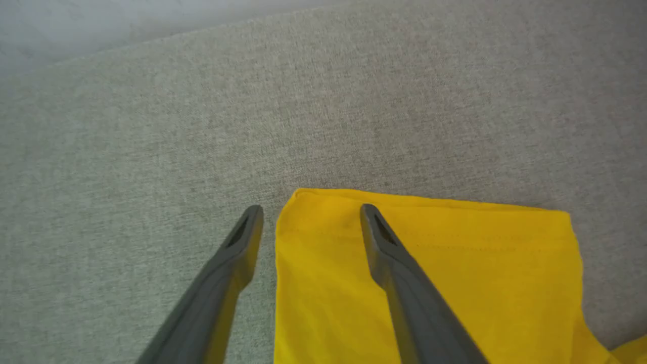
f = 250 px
Relative to the camera, the garment near (455, 262) sits at a depth of 12cm.
The surface at (337, 252) appears at a camera distance of 12cm.
The surface at (410, 187) lies at roughly 13cm from the camera.
The z-distance from the camera to the surface at (583, 31) is 15cm.
The camera is separated from the surface at (501, 194) by 13cm.
The straight-line distance between the garment near (455, 262) and the surface at (337, 252) is 6cm.
From the lens, the surface at (296, 261) is about 12cm away.
The surface at (176, 269) appears at a camera distance of 13cm.
